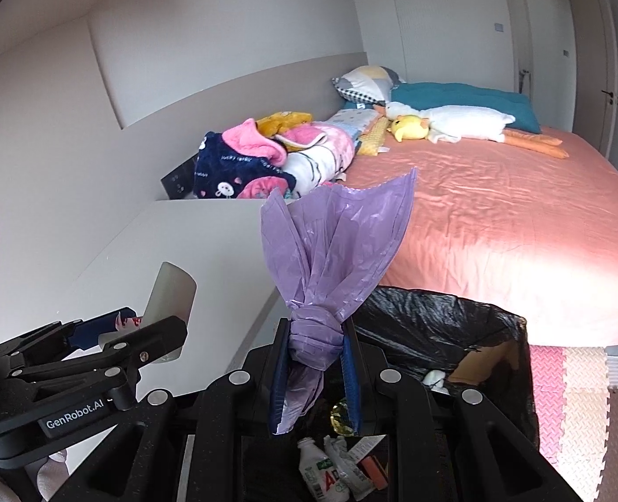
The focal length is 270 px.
1. If I'm looking through this camera, how far away is the spot at pixel (184, 125)?
~66.5 cm
2. Is the distance from the camera to the spot at pixel (444, 432) greater than the distance to the spot at pixel (411, 346)? Write 1 for yes and 0 for no.
0
3. How much further from the camera does the spot at pixel (441, 153) appear to be than the spot at pixel (478, 261)?
~42.3 cm
4. Depth of the spot at pixel (114, 144) minus depth of the spot at pixel (260, 256)?
~13.2 cm
5. how far away is the spot at pixel (114, 144) from the spot at pixel (411, 346)
~76.2 cm
